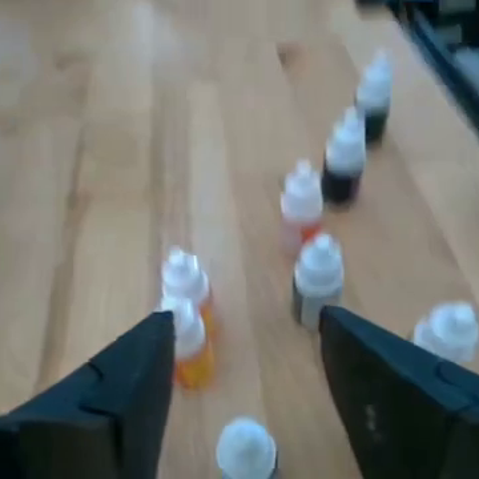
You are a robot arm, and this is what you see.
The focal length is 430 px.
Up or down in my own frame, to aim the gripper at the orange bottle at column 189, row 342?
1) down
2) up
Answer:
1)
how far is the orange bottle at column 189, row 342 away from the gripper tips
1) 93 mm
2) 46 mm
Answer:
2)
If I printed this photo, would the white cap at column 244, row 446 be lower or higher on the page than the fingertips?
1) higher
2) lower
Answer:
2)
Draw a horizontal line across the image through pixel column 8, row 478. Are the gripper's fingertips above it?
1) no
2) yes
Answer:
2)
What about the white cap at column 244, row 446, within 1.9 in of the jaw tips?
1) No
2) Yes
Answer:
2)
